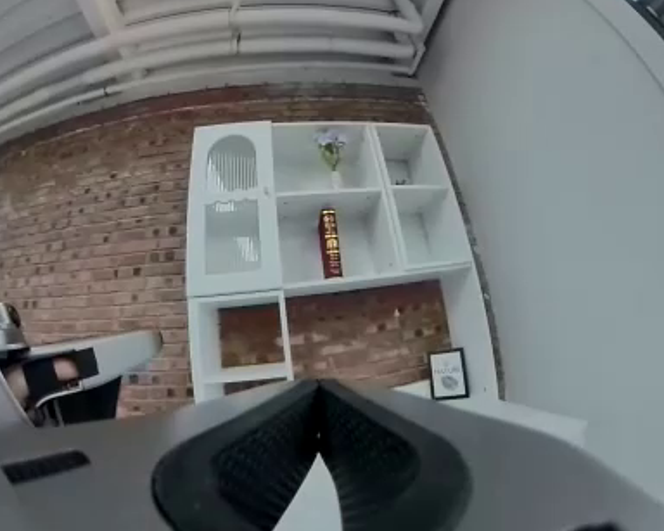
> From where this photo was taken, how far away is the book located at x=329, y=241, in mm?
919 mm.
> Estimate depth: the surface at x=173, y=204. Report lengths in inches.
43.1 in.
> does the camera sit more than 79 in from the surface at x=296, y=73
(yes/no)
No.
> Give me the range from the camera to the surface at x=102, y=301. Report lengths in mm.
940 mm.
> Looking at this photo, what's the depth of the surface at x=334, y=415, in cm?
9.6 cm.
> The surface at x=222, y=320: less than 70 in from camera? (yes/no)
Yes.
